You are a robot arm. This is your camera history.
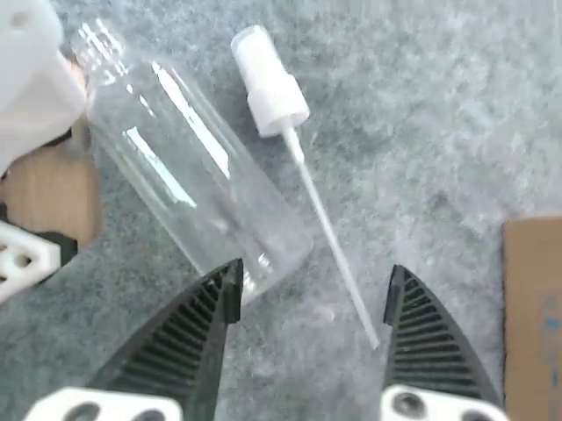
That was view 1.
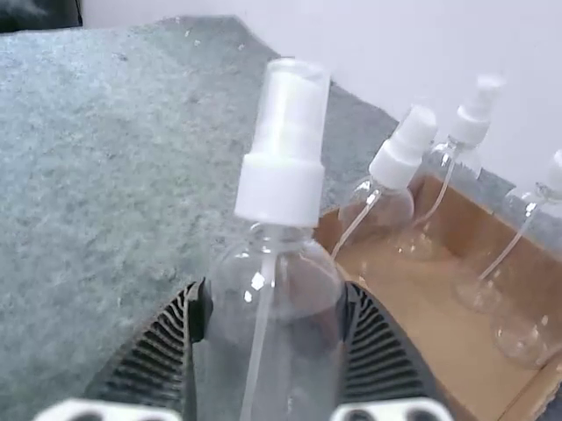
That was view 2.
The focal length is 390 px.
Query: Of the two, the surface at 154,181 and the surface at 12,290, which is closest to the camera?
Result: the surface at 12,290
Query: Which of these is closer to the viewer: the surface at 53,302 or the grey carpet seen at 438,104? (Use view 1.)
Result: the surface at 53,302
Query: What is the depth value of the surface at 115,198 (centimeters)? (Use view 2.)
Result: 33 centimeters
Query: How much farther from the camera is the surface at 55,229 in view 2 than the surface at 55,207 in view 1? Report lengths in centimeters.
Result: 13 centimeters
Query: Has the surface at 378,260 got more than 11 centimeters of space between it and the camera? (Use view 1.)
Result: yes
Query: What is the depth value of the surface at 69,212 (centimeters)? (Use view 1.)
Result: 16 centimeters
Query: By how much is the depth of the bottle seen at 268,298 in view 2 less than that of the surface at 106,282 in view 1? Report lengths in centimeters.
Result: 5 centimeters
